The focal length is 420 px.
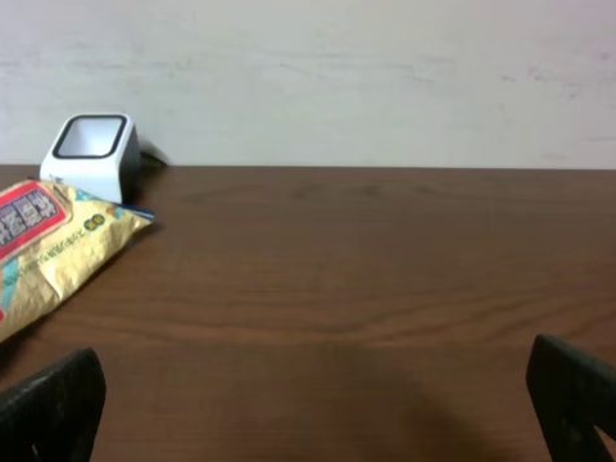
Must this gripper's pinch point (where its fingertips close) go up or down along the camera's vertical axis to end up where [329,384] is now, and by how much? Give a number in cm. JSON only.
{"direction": "down", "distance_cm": 6.9}

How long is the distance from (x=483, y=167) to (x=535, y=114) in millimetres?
94

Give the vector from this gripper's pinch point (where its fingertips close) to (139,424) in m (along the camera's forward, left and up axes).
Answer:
(0.161, 0.104, -0.085)

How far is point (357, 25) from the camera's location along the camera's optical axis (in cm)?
50.0

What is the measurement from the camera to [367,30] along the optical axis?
503 mm

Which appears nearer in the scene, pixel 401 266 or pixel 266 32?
pixel 401 266

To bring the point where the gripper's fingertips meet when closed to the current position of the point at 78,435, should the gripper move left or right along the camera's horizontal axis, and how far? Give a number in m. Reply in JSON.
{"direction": "left", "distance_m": 0.046}

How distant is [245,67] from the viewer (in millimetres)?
524

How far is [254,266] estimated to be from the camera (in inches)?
15.54

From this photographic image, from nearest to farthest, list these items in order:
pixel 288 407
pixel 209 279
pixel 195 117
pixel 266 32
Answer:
pixel 288 407, pixel 209 279, pixel 266 32, pixel 195 117

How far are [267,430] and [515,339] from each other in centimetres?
19.8

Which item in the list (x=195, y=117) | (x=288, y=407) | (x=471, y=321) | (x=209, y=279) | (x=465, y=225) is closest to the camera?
(x=288, y=407)

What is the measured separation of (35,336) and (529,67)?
0.609m

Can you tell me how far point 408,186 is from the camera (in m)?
0.543

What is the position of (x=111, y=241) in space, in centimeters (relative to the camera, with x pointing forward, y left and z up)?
(39.3, 18.6, -1.0)

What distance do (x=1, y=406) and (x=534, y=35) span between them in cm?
61.3

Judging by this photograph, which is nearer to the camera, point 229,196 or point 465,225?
point 465,225

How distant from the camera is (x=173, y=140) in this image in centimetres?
57.4

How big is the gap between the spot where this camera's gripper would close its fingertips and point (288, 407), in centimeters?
19.0

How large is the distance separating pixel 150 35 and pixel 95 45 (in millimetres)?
72

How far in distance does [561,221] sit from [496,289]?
0.173 metres

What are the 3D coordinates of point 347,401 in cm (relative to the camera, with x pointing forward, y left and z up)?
(27.1, -2.6, -11.1)

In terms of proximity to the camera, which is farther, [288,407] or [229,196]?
[229,196]

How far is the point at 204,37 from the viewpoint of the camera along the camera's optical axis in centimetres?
50.5

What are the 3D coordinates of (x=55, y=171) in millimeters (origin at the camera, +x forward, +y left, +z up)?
(443, 271, 64)

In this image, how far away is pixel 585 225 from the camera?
1.527ft

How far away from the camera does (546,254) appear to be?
41.5 cm
